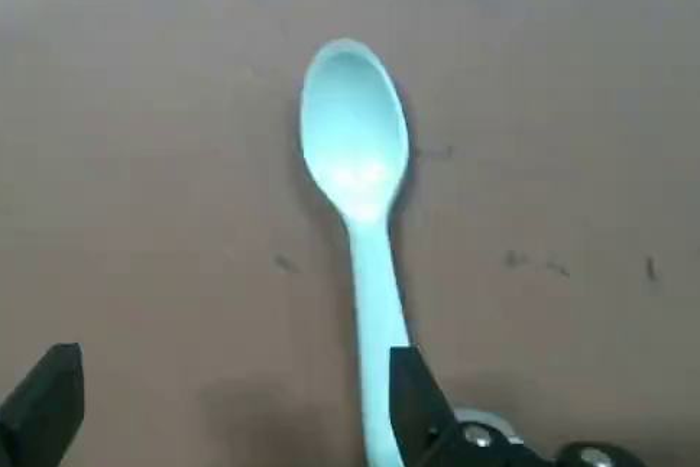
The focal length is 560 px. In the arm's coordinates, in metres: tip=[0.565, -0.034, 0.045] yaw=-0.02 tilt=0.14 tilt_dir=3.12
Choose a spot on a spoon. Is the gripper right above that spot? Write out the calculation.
Spoon: pixel (353, 129)
Going straight down, the gripper lands at: (262, 303)
Error right in the picture ≈ 0.031 m
Error up in the picture ≈ 0.061 m
Picture right, in the arm's axes = (cos(yaw), sin(yaw)) = (cos(-0.02), sin(-0.02)) = (1.000, -0.020)
Picture up, in the arm's axes = (-sin(yaw), cos(yaw)) = (0.020, 1.000)
Move = error right × picture right + error up × picture up = 0.031 × (1.000, -0.020) + 0.061 × (0.020, 1.000) = (0.032, 0.060) m
New position = tip + move = (0.565, -0.034) + (0.032, 0.060) = (0.597, 0.026) m
Length of the move = √(0.032² + 0.060²) = 0.068 m
Lined up (within 0.02 m)? 0.068 ≥ 0.02, so no
